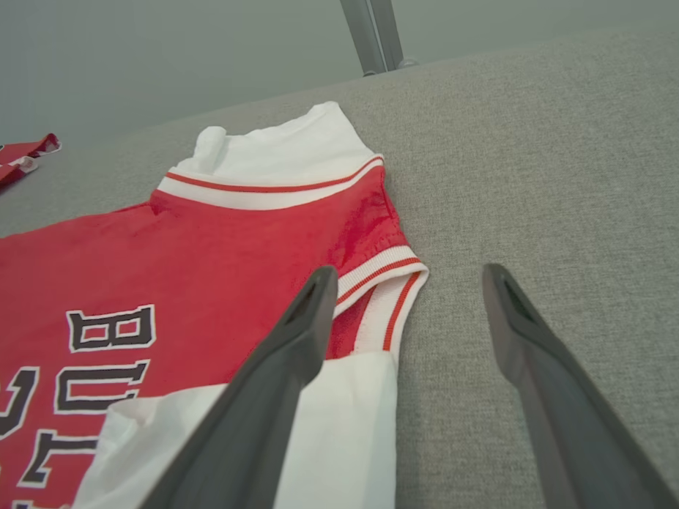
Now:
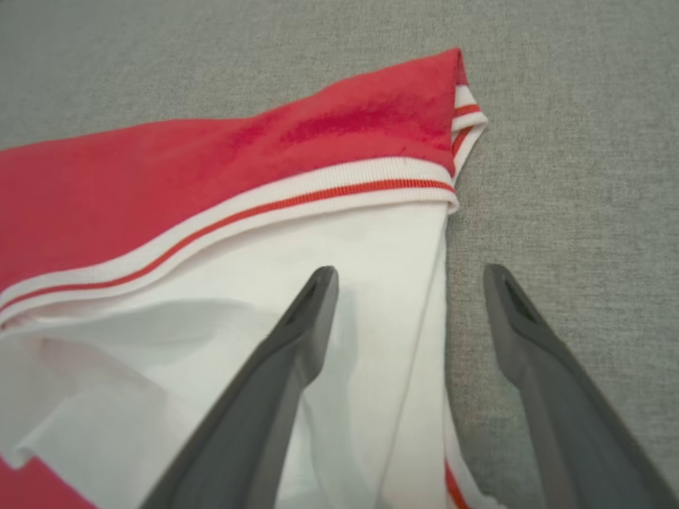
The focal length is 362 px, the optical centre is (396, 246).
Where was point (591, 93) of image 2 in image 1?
[516, 235]
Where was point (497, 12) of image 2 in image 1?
[437, 169]
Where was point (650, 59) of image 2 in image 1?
[564, 199]
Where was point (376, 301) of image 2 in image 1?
[338, 451]
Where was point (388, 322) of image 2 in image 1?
[347, 472]
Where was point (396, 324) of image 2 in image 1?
[354, 474]
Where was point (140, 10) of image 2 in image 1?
[155, 184]
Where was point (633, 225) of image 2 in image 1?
hidden
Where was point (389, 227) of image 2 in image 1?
[347, 379]
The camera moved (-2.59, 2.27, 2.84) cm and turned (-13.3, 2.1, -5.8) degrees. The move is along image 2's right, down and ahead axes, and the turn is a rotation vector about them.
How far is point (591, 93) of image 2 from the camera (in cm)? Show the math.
Same point in image 1: (516, 235)
Lens distortion: small
With the camera's turn undone = (516, 235) rotated by (13.3, -2.1, 5.8) degrees = (510, 162)
Shift in x = 510 - 591 = -81 px
Pixels from centre = 510 - 396 = 114 px
Depth = (focal length * move right - pixels from centre * move ahead) / shift = (362 * (-2.59) - 114 * 2.84) / (-81) = (-937.58 - 323.76) / (-81) = -1261.34 / (-81) = 15.6 cm
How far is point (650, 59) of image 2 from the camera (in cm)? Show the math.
Same point in image 1: (564, 199)
Lens distortion: too large to triangulate
Depth by eye ≈ 15.4 cm
